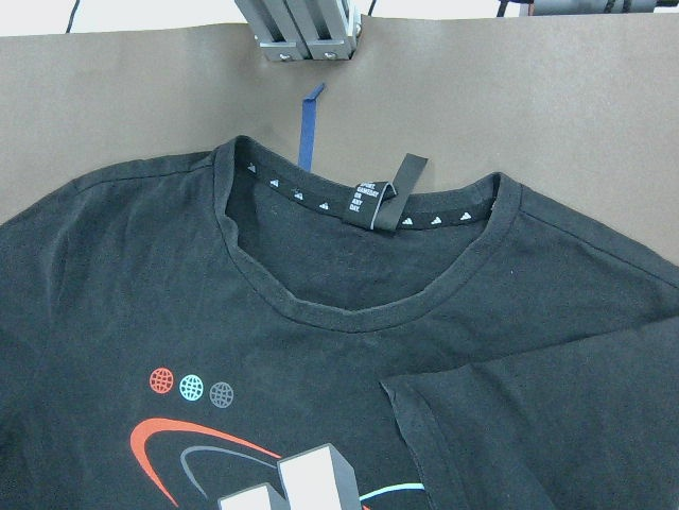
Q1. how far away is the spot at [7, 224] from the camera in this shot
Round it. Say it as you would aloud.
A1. Fifteen inches.

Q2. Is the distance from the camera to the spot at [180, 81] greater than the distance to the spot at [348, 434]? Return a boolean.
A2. True

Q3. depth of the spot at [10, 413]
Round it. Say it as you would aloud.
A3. Fourteen inches.

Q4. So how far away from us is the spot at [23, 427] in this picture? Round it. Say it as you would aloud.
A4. Fourteen inches.

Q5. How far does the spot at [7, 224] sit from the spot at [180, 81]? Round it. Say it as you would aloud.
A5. Seven inches.

